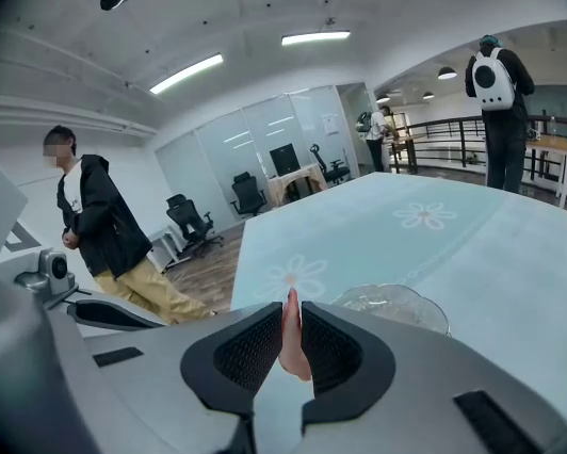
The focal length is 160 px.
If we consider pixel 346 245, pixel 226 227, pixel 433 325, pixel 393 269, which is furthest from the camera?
pixel 226 227

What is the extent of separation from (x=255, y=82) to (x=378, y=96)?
126.31 inches

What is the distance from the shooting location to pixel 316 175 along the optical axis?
2.629 metres

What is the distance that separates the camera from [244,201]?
302.7 centimetres

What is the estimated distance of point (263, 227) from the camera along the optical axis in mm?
653

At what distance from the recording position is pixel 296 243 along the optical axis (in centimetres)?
44.4

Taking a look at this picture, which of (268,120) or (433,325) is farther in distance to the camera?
(268,120)

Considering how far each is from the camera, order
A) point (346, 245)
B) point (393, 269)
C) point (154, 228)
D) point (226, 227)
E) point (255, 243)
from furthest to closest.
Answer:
point (226, 227)
point (154, 228)
point (255, 243)
point (346, 245)
point (393, 269)

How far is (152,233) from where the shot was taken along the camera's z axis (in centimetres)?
253.9

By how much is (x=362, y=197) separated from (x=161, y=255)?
11.050ft

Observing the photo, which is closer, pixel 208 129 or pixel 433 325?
pixel 433 325

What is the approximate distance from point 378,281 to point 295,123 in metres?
3.592

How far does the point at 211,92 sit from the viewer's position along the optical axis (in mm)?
2600

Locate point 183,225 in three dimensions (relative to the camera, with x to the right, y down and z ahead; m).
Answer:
(-1.595, -0.017, 2.392)

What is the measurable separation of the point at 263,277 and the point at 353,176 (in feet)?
12.449

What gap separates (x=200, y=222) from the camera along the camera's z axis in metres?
2.493

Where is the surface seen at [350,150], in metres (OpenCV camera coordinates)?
(1.525, -1.772, 3.316)

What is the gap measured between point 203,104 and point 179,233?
8.595ft

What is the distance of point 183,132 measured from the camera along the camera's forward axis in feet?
9.216

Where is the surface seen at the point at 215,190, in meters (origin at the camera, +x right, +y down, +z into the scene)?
(-1.437, -0.767, 3.257)

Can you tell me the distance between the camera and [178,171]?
10.008 feet

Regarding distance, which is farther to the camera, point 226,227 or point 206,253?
point 226,227

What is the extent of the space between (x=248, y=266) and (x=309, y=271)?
7.13 inches
